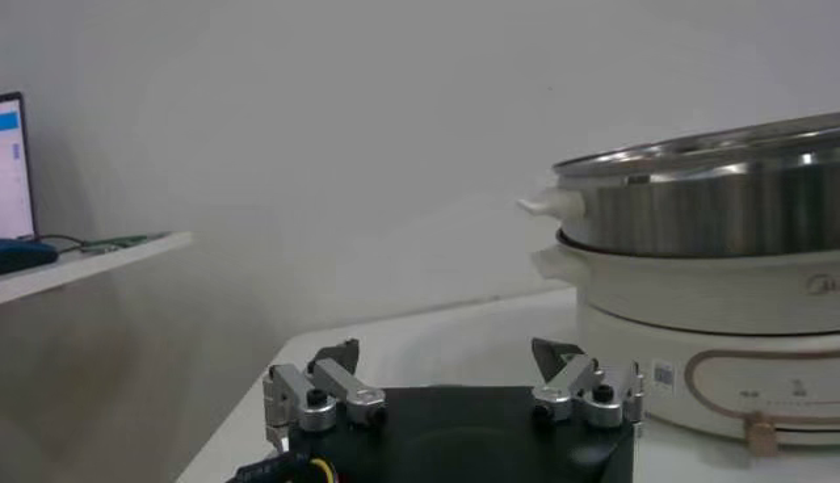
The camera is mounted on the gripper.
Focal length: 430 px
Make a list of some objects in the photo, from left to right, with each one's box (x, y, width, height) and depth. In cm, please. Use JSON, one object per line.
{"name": "dark blue object", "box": [0, 239, 59, 35], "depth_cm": 45.3}
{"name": "white electric cooker", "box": [521, 114, 319, 340], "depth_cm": 29.1}
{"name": "stainless steel steamer pot", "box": [522, 113, 318, 146], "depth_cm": 26.6}

